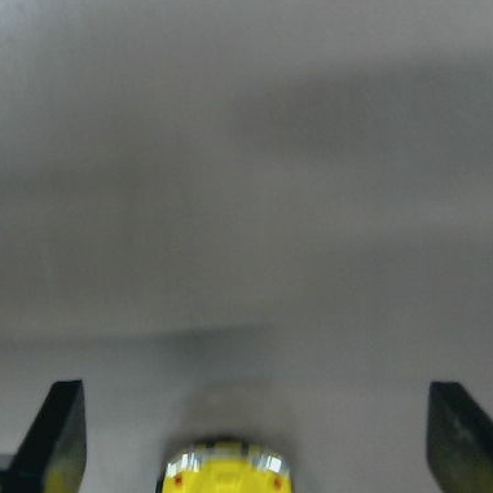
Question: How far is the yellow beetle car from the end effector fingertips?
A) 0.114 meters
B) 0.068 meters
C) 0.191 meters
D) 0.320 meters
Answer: B

